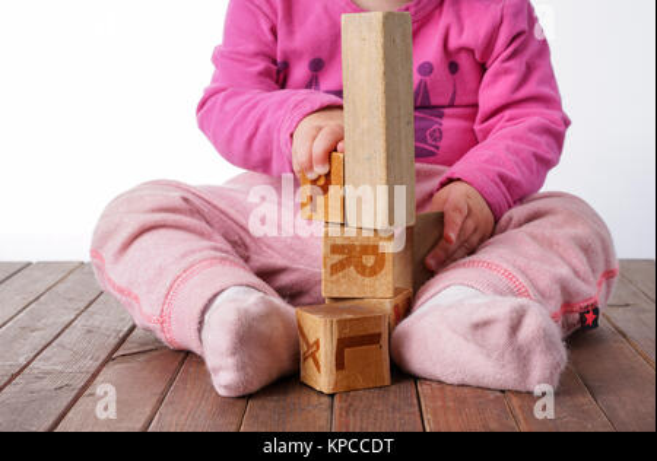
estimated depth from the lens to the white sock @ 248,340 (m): 0.683
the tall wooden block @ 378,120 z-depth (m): 0.680
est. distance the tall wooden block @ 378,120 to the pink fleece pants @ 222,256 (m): 0.149
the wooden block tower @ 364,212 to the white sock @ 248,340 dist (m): 0.097
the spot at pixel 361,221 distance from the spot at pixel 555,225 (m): 0.172
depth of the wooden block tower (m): 0.705
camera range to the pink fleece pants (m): 0.769
